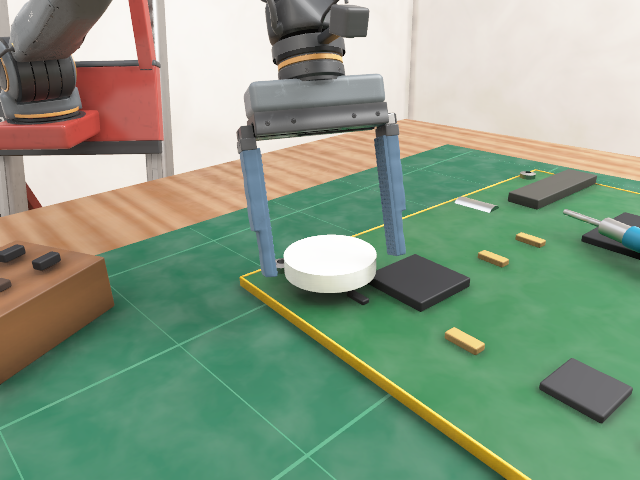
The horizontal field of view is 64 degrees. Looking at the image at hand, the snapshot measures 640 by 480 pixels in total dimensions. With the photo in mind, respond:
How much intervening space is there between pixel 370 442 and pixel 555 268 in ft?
1.108

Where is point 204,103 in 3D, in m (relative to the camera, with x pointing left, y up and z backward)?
(0.528, 0.625, -2.360)

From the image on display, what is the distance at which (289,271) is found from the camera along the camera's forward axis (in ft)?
1.764

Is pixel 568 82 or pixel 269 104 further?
pixel 568 82

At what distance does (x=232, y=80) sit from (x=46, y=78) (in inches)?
57.69

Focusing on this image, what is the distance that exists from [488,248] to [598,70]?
230.5 cm

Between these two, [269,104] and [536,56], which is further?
[536,56]

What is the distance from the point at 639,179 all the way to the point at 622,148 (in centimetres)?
183.4

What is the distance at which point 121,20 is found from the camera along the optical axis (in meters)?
2.013

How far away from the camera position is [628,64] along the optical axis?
2.379 metres

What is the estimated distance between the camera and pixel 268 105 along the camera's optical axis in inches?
18.09

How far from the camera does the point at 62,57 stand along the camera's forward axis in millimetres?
1027

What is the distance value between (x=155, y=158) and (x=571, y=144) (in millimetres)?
2257

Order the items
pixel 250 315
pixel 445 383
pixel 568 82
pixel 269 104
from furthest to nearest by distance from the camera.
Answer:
1. pixel 568 82
2. pixel 250 315
3. pixel 269 104
4. pixel 445 383

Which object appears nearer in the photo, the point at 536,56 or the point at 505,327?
the point at 505,327

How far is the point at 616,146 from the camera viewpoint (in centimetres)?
252.0

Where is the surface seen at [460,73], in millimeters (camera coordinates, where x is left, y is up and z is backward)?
(-823, 975, -3020)

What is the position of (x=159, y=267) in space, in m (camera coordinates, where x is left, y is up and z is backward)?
(0.200, -0.034, -0.644)

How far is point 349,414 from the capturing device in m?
0.405

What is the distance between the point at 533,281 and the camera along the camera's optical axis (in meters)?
0.567

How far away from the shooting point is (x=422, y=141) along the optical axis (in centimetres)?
123.0

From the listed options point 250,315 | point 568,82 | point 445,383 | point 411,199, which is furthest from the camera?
point 568,82

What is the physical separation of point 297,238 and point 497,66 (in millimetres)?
2541
